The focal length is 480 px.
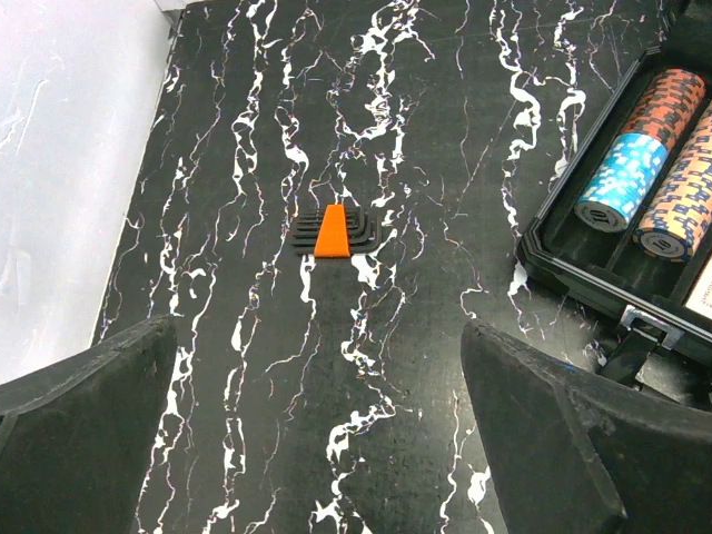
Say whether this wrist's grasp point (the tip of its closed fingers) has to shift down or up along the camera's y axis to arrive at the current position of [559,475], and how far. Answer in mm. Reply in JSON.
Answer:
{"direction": "down", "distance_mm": 20}

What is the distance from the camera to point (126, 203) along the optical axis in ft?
1.62

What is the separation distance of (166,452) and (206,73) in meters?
0.41

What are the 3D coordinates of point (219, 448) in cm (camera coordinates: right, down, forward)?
(-11.2, 14.9, 38.6)

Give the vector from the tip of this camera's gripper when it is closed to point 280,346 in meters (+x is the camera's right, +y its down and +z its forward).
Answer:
(-0.052, 0.049, 0.261)

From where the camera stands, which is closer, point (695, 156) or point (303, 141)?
point (695, 156)

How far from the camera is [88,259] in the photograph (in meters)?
0.46

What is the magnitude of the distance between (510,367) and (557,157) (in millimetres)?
368

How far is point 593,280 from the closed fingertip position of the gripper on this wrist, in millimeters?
258

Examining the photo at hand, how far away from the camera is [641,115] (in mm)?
386

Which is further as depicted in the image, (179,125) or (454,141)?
(179,125)

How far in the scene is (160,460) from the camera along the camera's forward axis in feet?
1.28

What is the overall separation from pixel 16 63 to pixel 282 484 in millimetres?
421

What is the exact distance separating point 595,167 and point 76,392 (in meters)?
0.39

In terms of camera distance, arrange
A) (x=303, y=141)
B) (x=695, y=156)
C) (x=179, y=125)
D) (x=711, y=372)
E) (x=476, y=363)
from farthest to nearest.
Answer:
1. (x=179, y=125)
2. (x=303, y=141)
3. (x=695, y=156)
4. (x=711, y=372)
5. (x=476, y=363)

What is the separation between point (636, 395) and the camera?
0.09 meters

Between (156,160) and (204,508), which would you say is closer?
(204,508)

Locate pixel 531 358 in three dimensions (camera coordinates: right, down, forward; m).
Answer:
(0.038, 0.020, 0.108)

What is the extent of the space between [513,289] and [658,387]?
11.9cm

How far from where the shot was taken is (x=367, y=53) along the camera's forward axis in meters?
0.51

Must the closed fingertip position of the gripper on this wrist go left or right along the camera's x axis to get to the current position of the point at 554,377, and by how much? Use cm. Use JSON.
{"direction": "right", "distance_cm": 5.1}

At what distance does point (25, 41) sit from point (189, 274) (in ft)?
0.82

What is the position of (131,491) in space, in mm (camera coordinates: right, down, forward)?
(-55, 55, 113)

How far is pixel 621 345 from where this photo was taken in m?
0.34

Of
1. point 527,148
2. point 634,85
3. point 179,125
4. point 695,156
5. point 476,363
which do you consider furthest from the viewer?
point 179,125

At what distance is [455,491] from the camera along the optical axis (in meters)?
0.35

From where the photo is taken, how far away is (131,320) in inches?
17.37
